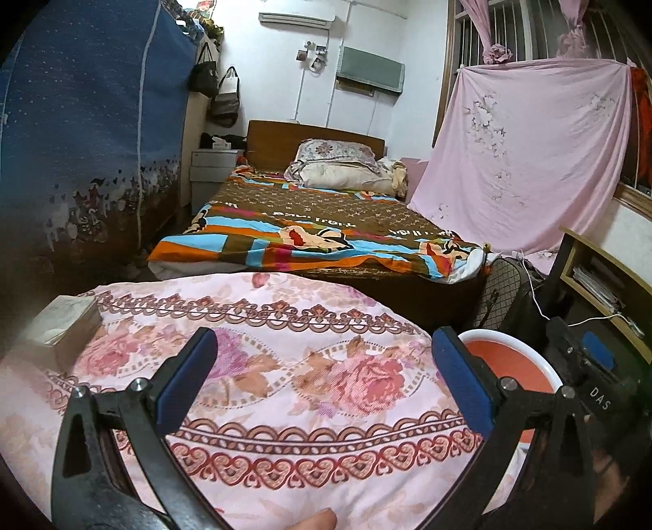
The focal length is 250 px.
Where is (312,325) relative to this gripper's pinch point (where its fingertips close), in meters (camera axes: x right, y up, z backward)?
(-0.010, -0.042, -0.156)

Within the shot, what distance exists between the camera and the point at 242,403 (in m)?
0.18

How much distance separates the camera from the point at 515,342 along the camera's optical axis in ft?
1.22

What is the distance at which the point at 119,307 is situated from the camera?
268mm

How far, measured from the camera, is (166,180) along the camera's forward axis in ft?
4.31

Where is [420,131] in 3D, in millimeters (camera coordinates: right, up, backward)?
(877, 1135, -1895)

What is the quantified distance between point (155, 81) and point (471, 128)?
191.0 cm

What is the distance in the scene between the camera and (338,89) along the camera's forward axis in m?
2.19

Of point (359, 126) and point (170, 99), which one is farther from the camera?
point (359, 126)

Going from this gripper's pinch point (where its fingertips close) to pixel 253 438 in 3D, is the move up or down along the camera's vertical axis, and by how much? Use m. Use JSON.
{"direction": "down", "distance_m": 0.106}

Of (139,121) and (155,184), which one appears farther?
(155,184)

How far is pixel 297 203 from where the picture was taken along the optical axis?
142.3 cm

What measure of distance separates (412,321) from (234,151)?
6.291ft

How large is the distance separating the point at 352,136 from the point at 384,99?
0.62m

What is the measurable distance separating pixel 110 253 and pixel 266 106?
2.08m

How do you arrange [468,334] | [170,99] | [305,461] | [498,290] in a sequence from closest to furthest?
[305,461] < [468,334] < [498,290] < [170,99]

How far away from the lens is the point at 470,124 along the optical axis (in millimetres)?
1278

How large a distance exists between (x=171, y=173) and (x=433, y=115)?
2036 millimetres

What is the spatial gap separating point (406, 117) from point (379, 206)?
1.24 metres

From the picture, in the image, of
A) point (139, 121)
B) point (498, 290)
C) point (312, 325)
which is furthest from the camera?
point (139, 121)

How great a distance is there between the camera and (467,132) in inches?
51.94

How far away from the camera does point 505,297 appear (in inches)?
28.38

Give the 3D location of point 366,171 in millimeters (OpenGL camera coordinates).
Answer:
(386, 753, -2034)

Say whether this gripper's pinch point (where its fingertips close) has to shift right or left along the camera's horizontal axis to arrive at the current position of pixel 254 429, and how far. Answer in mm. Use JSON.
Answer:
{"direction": "left", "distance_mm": 54}

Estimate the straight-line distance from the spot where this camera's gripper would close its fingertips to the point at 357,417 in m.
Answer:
0.12

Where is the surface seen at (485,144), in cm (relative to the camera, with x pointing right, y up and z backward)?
(100.5, 70.7, -117.8)

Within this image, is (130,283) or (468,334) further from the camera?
(468,334)
